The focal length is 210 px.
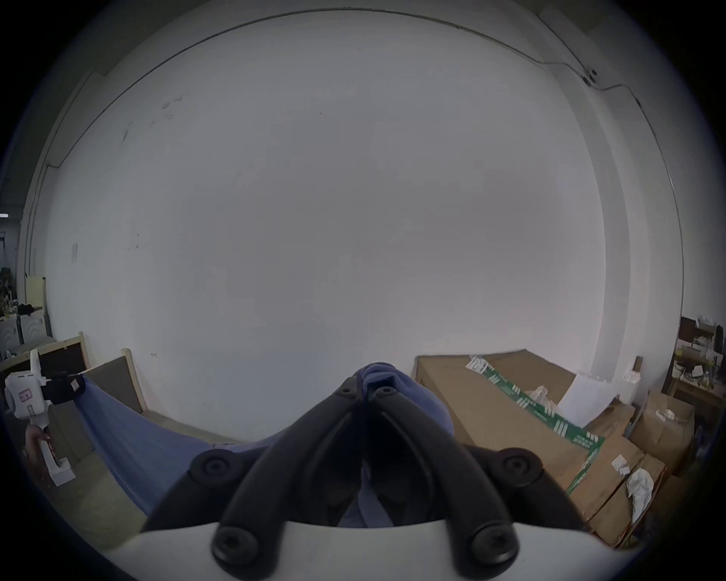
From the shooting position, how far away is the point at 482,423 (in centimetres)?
37.2

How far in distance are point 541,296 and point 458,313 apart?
457 millimetres

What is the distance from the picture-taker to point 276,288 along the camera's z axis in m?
0.728

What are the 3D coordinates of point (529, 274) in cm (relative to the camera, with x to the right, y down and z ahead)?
(72.3, -7.0, 75.1)

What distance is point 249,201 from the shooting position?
0.697m

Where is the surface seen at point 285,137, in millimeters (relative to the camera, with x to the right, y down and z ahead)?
(-308, -612, 679)

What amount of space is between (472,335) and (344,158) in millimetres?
835

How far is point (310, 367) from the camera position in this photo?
0.753 m

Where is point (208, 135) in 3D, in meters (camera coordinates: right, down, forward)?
(-0.721, -0.726, 0.652)

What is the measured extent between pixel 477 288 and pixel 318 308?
601mm

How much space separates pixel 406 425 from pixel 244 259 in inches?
31.80

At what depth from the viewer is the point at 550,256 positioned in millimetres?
746

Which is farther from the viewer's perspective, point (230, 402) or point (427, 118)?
point (230, 402)

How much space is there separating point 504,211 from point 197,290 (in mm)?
1308

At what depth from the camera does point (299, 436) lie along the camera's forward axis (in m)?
0.061

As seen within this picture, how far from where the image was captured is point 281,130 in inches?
26.53

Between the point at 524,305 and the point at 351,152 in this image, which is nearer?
the point at 351,152

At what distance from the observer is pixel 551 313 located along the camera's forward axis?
76.8 centimetres

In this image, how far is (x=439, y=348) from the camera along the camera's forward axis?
763mm

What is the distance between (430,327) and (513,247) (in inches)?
19.27

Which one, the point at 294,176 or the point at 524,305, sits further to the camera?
the point at 524,305
